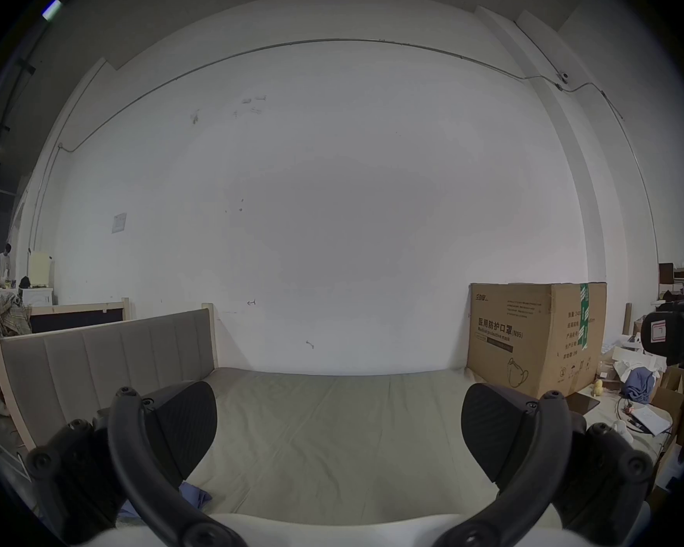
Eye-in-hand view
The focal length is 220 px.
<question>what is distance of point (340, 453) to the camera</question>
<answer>49.3 centimeters</answer>
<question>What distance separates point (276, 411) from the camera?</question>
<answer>71.6 centimeters</answer>
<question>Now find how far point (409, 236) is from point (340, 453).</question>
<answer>104.9 centimeters</answer>
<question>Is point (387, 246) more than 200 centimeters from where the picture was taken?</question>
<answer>nope</answer>
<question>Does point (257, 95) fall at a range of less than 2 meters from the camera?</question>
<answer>yep</answer>
